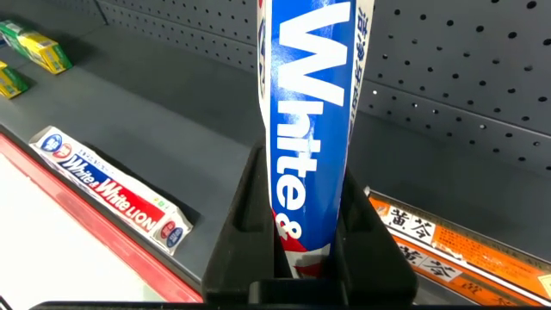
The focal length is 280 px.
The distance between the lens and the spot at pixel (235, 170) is three hundred twenty-three millimetres.
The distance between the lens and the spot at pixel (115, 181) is two hundred eighty millimetres.
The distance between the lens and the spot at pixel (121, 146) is three hundred sixty millimetres.
